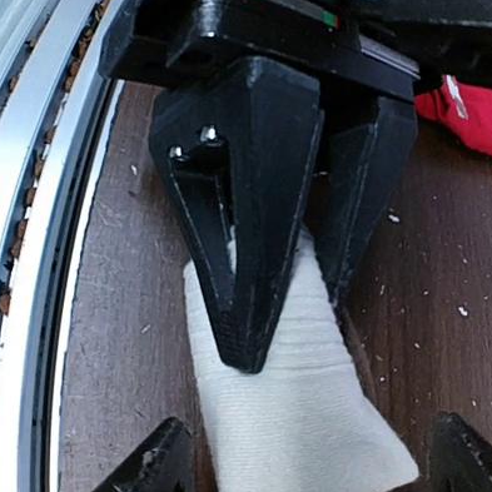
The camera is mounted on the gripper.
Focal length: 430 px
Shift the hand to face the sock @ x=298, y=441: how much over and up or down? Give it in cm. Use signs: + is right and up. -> (-0.4, -0.4)
